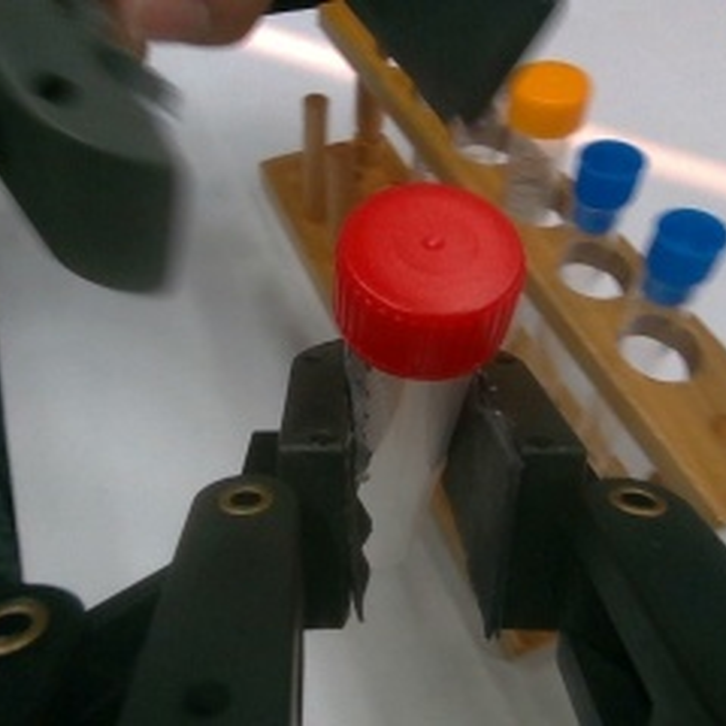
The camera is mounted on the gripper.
Tell me how wide the red cap seen at (431, 279) is. Answer in millimetres. Say it as you would aloud.
Seventeen millimetres.
